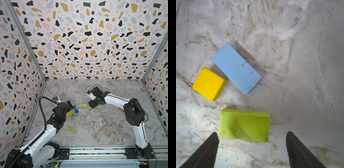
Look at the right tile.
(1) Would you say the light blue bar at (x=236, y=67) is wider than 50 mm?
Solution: no
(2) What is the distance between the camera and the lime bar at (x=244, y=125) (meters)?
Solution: ~0.114 m
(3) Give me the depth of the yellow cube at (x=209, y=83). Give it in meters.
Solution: ~0.117 m
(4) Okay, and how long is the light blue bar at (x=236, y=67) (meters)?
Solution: ~0.061 m
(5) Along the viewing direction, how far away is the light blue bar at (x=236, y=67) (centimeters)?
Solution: ~11.6 cm
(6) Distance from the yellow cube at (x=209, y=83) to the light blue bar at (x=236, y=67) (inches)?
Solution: ~1.5 in
